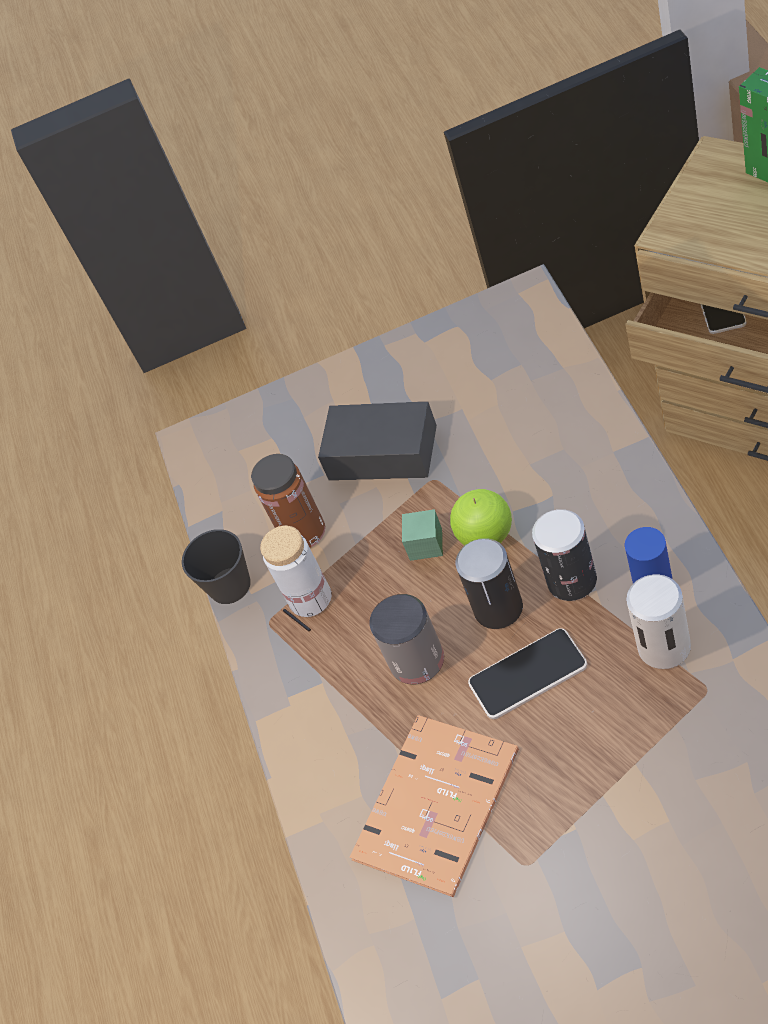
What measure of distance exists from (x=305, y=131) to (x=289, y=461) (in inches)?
93.12

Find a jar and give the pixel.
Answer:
(287, 497)

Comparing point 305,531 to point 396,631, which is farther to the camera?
point 305,531

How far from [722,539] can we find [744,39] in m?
1.136

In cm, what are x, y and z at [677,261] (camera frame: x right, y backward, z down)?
(54.4, -280.3, -46.4)

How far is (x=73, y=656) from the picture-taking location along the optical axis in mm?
3315

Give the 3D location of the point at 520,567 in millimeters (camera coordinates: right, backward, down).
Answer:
(183, -2025, 74)

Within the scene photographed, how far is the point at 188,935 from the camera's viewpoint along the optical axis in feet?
9.373

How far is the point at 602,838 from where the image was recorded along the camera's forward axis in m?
1.773

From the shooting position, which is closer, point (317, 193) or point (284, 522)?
point (284, 522)

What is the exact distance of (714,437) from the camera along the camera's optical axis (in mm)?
3185

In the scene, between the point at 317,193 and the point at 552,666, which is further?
the point at 317,193

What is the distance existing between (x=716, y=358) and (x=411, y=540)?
1.039 meters

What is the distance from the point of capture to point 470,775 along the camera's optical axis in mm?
1853

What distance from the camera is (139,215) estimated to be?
3430mm

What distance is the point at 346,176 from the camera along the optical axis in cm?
403.1

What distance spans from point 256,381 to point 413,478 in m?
1.571

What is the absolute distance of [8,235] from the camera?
424.7 cm

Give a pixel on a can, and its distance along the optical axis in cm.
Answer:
(659, 621), 178.9 cm
